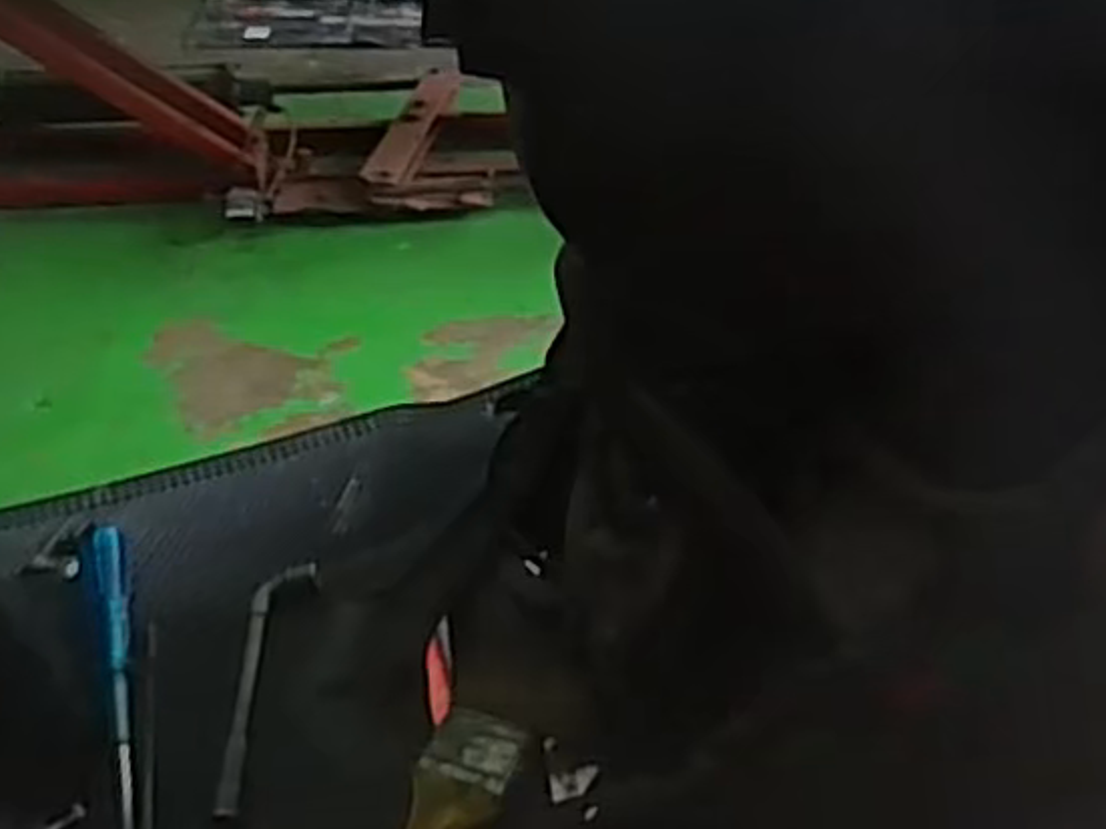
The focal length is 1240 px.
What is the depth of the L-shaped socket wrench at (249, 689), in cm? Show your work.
Opposite edges: (297, 563), (213, 821)
Physical size across the view: about 13.2 cm
Size in the image = sqrt((297 - 213)^2 + (821 - 563)^2) = 271 px
Depth = focal length * physical size / size in the image = 1240 * 13.2 / 271 = 60.4 cm
